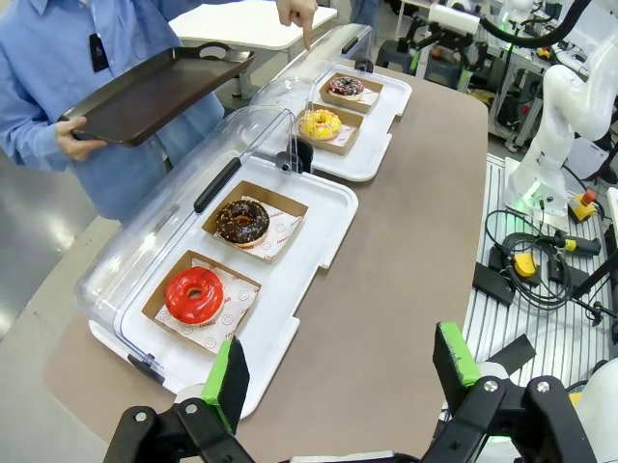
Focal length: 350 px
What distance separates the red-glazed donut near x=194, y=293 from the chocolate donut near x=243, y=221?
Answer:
around 152 mm
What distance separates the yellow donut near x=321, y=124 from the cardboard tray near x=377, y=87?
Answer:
around 274 mm
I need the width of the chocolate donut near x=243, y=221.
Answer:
around 91 mm
